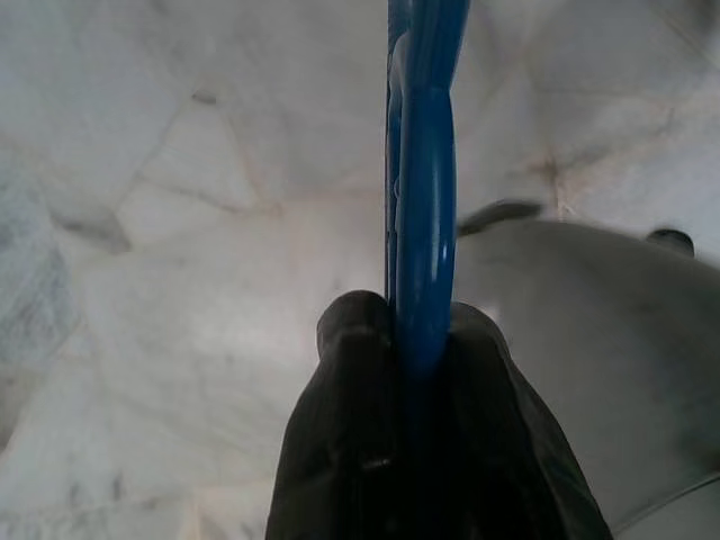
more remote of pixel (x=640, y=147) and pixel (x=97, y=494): pixel (x=97, y=494)
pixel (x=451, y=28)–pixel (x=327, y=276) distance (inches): 22.8
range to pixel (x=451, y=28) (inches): 2.5
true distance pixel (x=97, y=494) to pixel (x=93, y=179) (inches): 19.8
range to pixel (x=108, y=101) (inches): 24.4
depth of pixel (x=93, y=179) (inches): 25.2
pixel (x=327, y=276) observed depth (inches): 25.1
